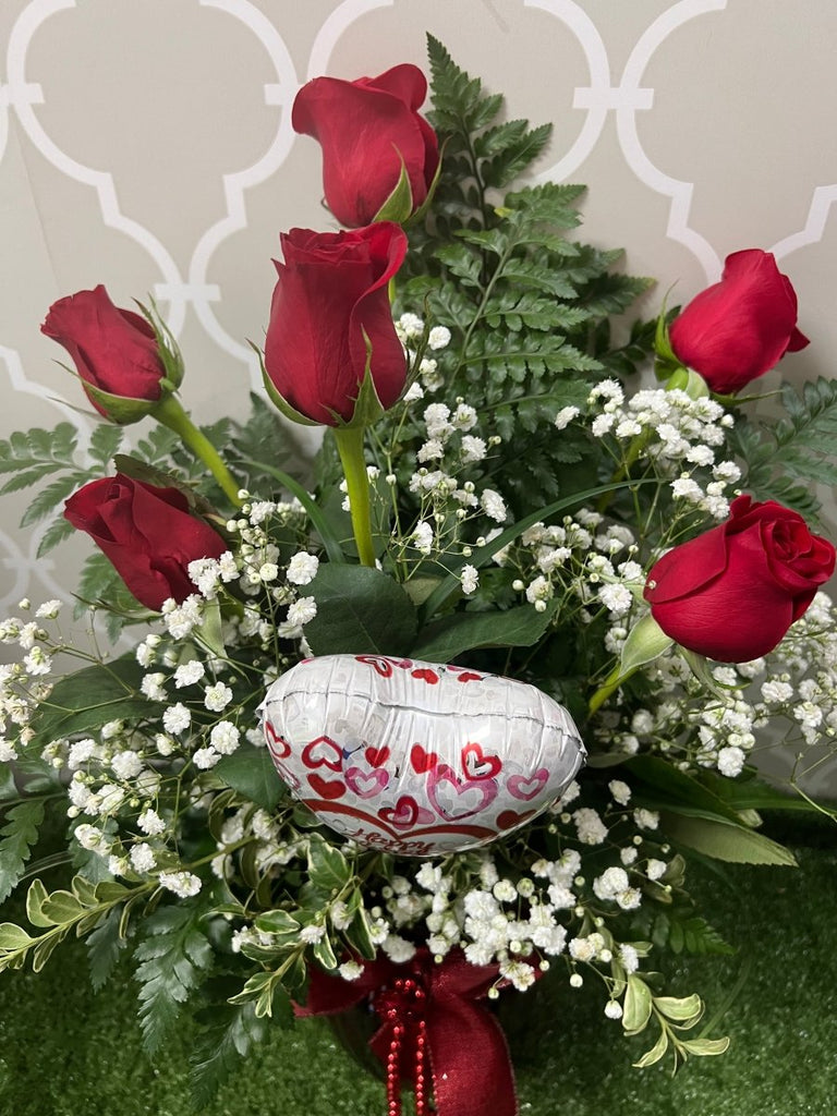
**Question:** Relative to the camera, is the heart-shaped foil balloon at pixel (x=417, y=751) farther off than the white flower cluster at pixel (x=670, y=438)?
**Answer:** no

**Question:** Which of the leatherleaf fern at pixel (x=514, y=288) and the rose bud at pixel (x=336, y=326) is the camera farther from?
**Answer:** the leatherleaf fern

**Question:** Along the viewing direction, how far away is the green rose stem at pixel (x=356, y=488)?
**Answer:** approximately 41.6 cm

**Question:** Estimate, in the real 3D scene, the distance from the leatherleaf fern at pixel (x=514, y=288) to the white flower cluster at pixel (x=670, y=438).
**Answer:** approximately 9.3 cm

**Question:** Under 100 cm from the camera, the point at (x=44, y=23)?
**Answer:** yes

